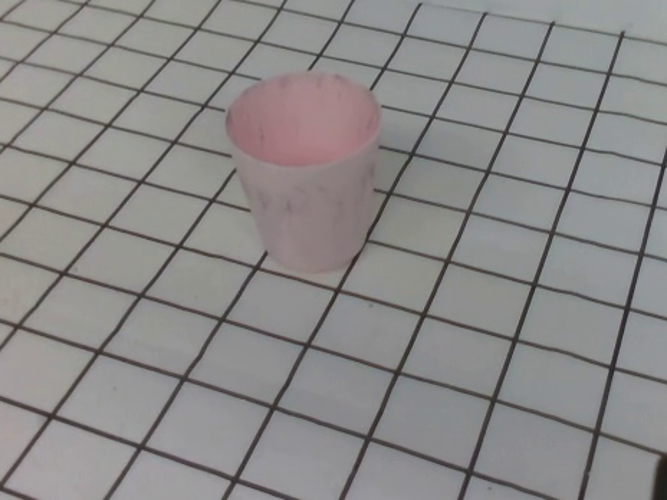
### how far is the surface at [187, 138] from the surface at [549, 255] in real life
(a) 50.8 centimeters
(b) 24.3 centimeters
b

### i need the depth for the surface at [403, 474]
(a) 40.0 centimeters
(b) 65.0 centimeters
a

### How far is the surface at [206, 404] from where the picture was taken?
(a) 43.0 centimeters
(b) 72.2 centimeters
a

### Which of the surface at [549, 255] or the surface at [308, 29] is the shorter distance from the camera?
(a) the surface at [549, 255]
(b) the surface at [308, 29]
a

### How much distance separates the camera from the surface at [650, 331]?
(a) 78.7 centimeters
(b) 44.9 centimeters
b

